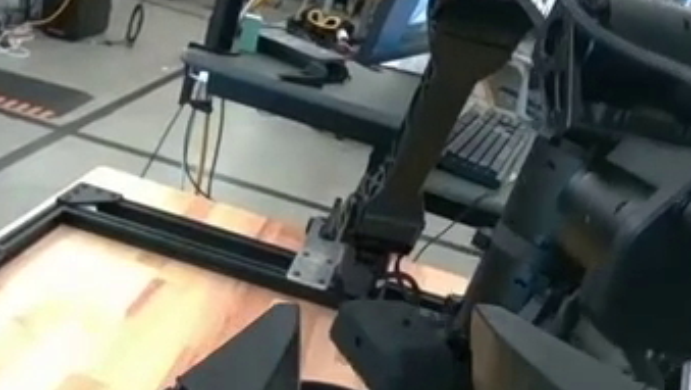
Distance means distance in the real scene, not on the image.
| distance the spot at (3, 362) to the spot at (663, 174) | 536 mm |
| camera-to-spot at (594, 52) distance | 292 mm |
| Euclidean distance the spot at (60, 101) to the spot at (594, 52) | 3608 mm |
